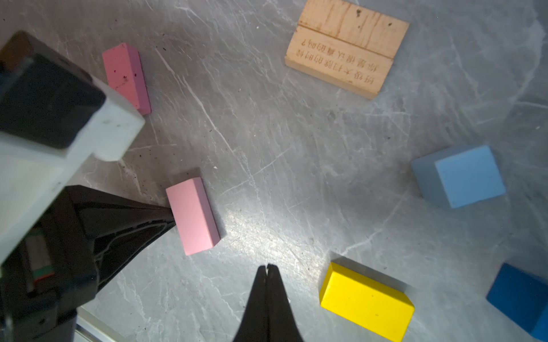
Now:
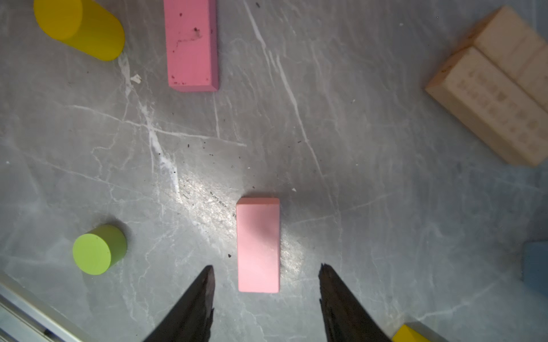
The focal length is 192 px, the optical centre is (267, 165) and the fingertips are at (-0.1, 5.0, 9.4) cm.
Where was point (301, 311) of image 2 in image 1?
[244, 267]
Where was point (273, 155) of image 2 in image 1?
[195, 146]
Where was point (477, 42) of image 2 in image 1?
[300, 21]
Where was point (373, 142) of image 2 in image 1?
[261, 115]
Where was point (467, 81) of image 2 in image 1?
[302, 49]
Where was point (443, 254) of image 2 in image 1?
[344, 190]
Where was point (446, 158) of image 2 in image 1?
[320, 110]
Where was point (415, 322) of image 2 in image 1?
[340, 258]
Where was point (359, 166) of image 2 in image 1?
[256, 136]
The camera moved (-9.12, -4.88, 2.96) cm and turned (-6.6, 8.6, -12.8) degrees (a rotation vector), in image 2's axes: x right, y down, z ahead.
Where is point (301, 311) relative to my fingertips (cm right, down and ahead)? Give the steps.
Same point in image 1: (244, 267)
Lens distortion: small
With the camera's turn undone = (244, 267) rotated by (6.6, -8.6, 12.8) degrees = (197, 233)
Disparity in x = 197 - 301 = -104 px
Pixels from centre = 197 - 267 = -70 px
Depth = (focal length * move right - pixels from centre * move ahead) / disparity = (192 * (-9.12) - (-70) * 2.96) / (-104) = (-1751.04 - (-207.2)) / (-104) = -1543.84 / (-104) = 14.8 cm
Right of the camera ≈ 2.6 cm
Down from the camera ≈ 10.5 cm
Offset = (right, down, depth) - fingertips = (2.6, 10.5, 14.8) - (-0.1, 5.0, 9.4) = (2.7, 5.5, 5.4) cm
Between the fingers? no
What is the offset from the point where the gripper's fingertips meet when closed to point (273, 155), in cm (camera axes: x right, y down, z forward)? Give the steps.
Same point in image 1: (195, 146)
Lens distortion: small
With the camera's turn undone = (195, 146) rotated by (6.6, -8.6, 12.8) degrees = (167, 101)
Disparity in x = 167 - 273 = -106 px
Pixels from centre = 167 - 267 = -100 px
Depth = (focal length * move right - pixels from centre * move ahead) / disparity = (192 * (-9.12) - (-100) * 2.96) / (-106) = (-1751.04 - (-296)) / (-106) = -1455.04 / (-106) = 13.7 cm
Right of the camera = (x - centre x) * depth / focal length = (273 - 267) * 13.7 / 192 = 0.4 cm
Down from the camera = (y - centre y) * depth / focal length = (155 - 165) * 13.7 / 192 = -0.7 cm
Offset = (right, down, depth) - fingertips = (0.4, -0.7, 13.7) - (-0.1, 5.0, 9.4) = (0.5, -5.7, 4.3) cm
Between the fingers? no
